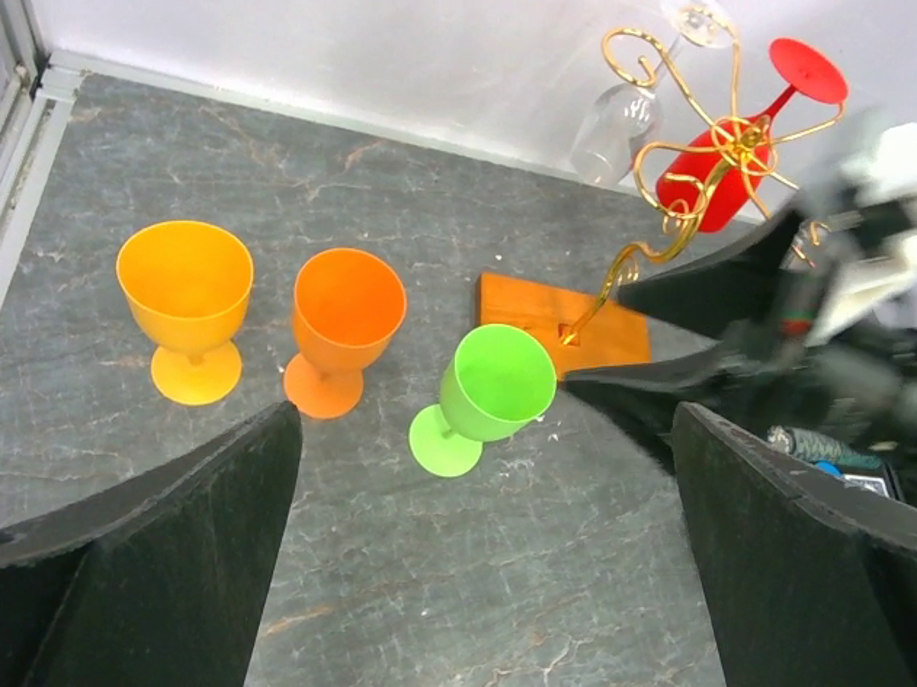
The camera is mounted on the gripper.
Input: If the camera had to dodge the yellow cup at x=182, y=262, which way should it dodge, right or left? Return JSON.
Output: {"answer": "right"}
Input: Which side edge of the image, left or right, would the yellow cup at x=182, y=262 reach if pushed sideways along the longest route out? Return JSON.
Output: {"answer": "right"}
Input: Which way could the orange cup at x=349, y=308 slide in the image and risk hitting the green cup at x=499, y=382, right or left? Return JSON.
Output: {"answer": "right"}
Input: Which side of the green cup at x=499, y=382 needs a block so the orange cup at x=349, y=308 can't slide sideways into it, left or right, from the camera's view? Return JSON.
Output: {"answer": "left"}
